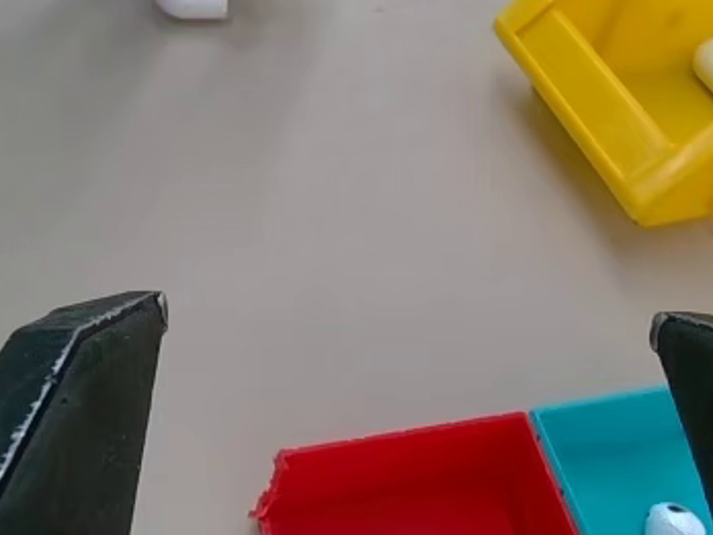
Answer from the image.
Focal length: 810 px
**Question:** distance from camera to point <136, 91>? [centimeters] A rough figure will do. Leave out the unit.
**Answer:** 33

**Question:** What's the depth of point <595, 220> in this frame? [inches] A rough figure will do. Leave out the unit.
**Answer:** 13

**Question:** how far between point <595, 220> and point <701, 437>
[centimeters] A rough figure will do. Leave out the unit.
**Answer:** 24

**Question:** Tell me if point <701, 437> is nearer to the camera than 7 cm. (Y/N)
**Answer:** N.

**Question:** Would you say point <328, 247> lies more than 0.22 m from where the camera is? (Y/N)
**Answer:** Y.

